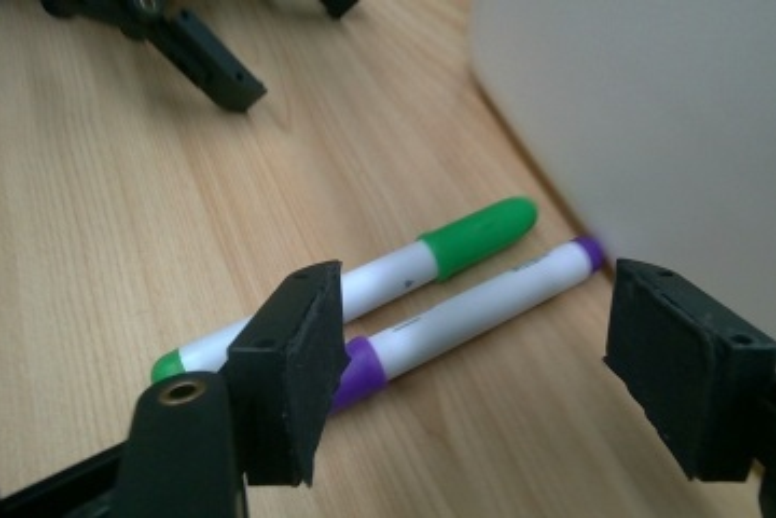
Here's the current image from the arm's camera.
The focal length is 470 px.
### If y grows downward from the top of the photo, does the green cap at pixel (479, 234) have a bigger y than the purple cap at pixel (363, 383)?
No.

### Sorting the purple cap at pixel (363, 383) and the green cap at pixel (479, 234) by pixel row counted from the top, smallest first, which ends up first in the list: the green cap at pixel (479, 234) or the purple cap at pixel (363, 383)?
The green cap.

